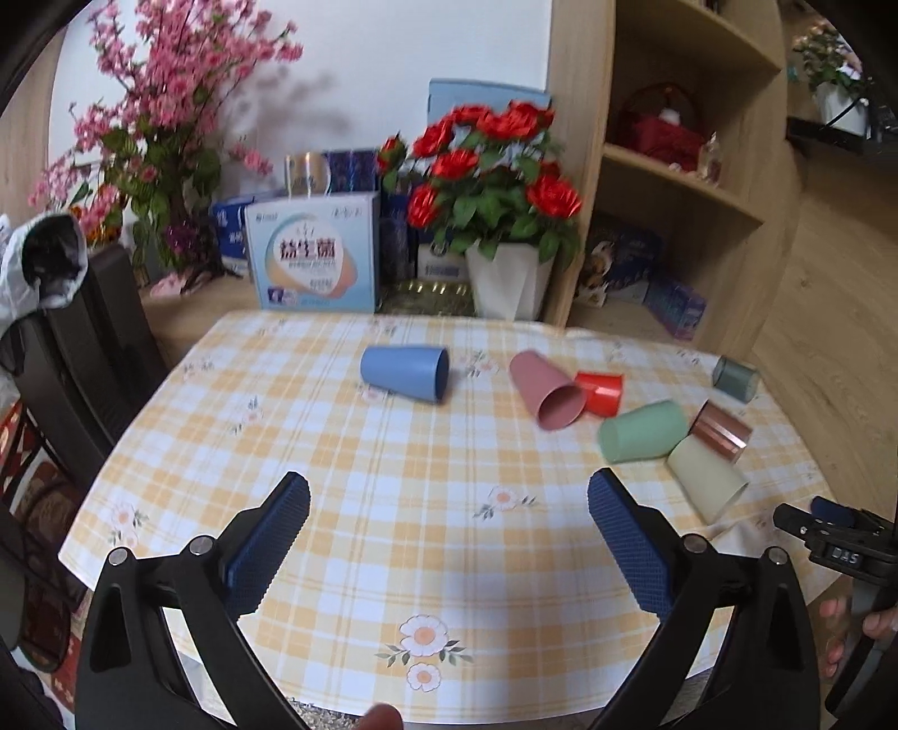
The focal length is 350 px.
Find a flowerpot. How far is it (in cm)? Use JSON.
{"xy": [507, 278], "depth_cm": 57.2}
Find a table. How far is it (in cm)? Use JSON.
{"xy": [336, 533], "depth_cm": 29.8}
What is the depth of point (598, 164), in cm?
43.0
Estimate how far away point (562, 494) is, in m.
0.351
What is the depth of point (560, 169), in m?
0.554
